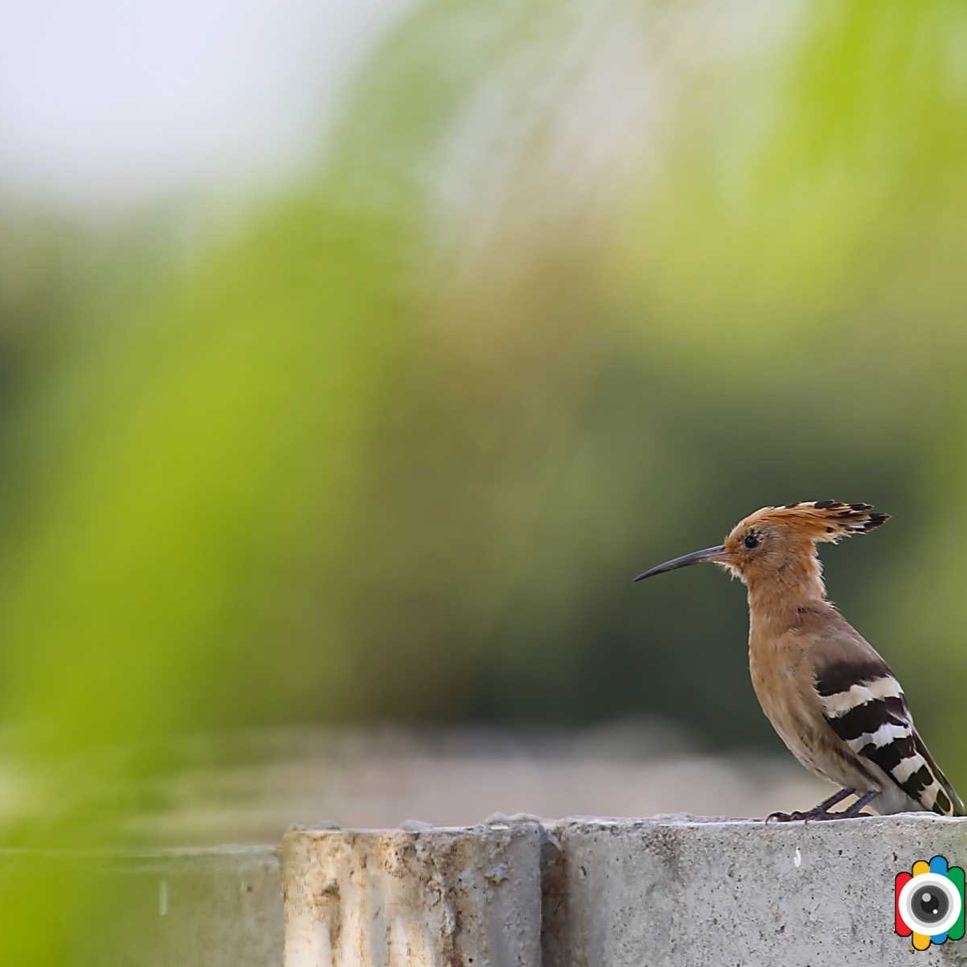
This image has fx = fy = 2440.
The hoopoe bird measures seven centimetres across.
